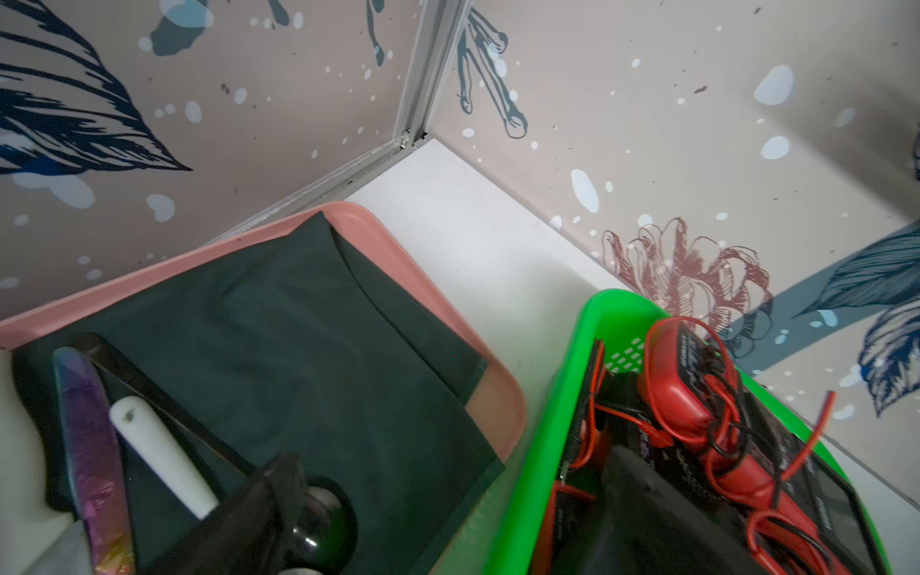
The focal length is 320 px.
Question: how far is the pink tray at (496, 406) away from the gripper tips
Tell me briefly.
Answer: I estimate 7.8 inches.

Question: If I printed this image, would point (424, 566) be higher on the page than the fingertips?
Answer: No.

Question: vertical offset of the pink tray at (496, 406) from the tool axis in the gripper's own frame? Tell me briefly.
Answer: The gripper should go 5.1 inches down.

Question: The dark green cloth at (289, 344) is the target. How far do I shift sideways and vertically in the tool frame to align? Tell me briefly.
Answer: Move the gripper 4.7 inches left and 2.2 inches down.

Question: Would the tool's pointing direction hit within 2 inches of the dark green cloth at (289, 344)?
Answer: no

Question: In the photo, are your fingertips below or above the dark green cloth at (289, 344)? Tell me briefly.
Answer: In the photo, the fingertips are below the dark green cloth at (289, 344).

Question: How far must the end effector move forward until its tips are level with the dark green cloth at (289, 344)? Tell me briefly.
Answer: That'd be 5.1 inches.

